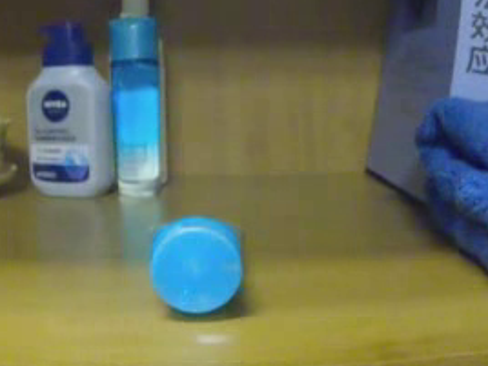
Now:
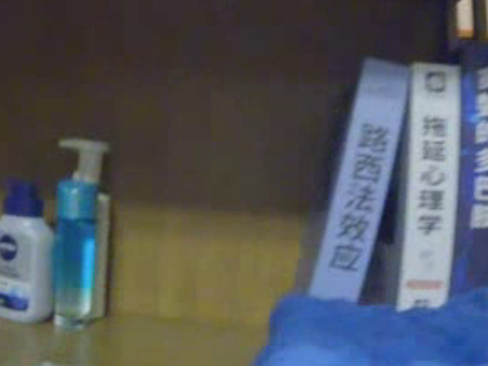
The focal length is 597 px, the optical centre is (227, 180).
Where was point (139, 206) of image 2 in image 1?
[193, 52]
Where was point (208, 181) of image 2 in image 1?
[268, 20]
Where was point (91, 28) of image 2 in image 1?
out of view
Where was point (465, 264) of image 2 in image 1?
out of view
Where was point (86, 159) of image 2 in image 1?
out of view
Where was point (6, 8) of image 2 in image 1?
out of view
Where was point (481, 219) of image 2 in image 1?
out of view
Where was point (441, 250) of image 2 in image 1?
out of view
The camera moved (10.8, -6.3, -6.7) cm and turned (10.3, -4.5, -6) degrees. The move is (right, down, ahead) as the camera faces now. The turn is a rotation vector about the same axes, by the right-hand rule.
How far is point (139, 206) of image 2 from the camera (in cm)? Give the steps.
Same point in image 1: (193, 52)
Lens distortion: too large to triangulate
Estimated depth ≈ 59.8 cm
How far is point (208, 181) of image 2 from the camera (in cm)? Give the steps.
Same point in image 1: (268, 20)
Lens distortion: too large to triangulate
Estimated depth ≈ 59.2 cm
